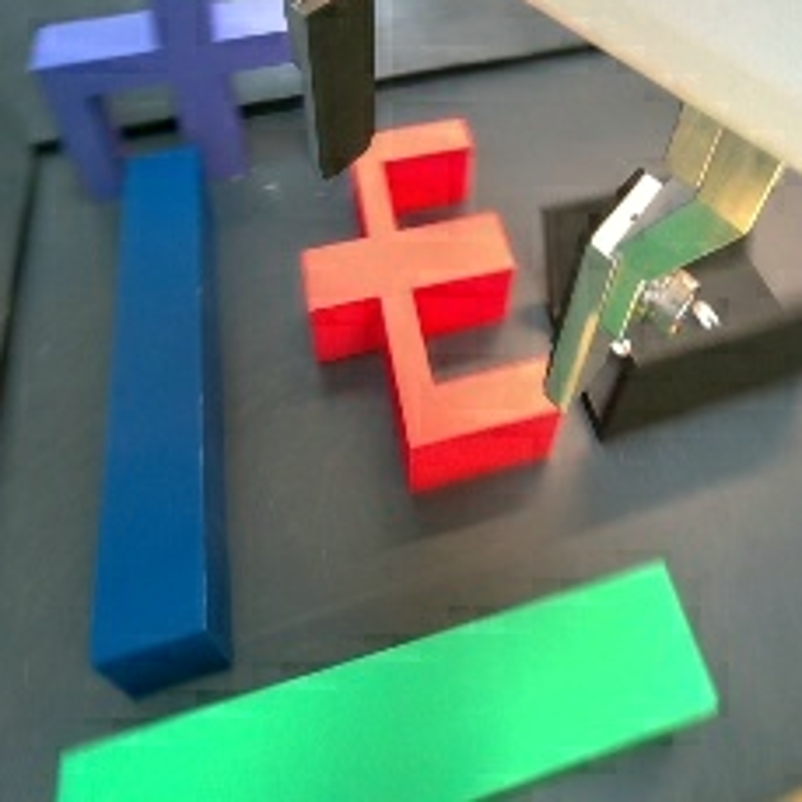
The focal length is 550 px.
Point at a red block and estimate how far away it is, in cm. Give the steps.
Pixel: (390, 288)
Edge pixels: (316, 342), (509, 280)
Apparent size = √((509 − 316)² + (342 − 280)²) = 203 px
Physical size ≈ 9.7 cm
Depth = focal length × physical size / apparent size = 550 × 9.7 / 203 = 26.3 cm
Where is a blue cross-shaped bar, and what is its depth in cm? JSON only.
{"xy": [190, 43], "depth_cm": 28.4}
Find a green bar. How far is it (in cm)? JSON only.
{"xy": [534, 691], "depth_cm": 17.2}
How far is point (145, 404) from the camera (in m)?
0.218
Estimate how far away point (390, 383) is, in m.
0.259
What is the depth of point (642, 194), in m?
0.109
